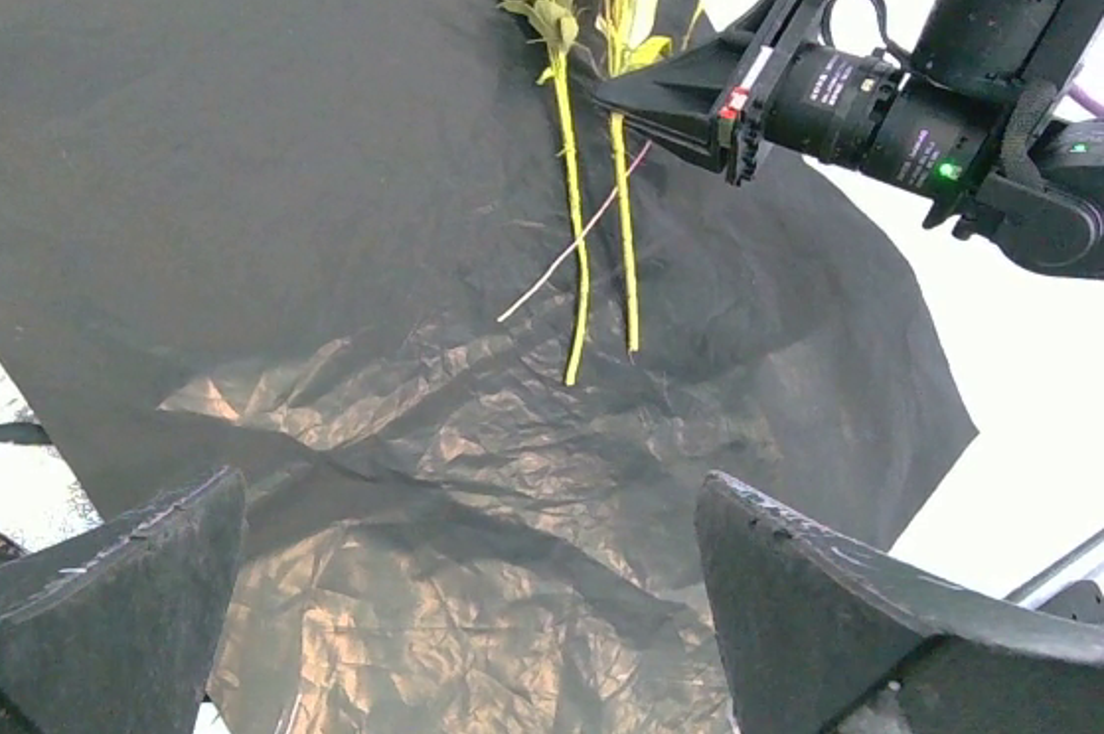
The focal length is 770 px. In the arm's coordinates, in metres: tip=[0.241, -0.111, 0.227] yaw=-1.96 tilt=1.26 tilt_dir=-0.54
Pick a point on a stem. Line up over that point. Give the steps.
Stem: at (557, 58)
Going straight down, the gripper lands at: (258, 587)
Gap right in the picture ≈ 0.150 m
Gap up in the picture ≈ 0.336 m
Picture right, in the arm's axes = (cos(yaw), sin(yaw)) = (cos(-1.96), sin(-1.96)) = (-0.379, -0.925)
Picture up, in the arm's axes = (-sin(yaw), cos(yaw)) = (0.925, -0.379)
Move = gap right × picture right + gap up × picture up = 0.150 × (-0.379, -0.925) + 0.336 × (0.925, -0.379) = (0.254, -0.266) m
Goal = tip + move = (0.241, -0.111) + (0.254, -0.266) = (0.495, -0.377) m
Distance to move = √(0.254² + (-0.266)²) = 0.368 m
Lined up before moving (within 0.02 m)? 0.368 ≥ 0.02, so no
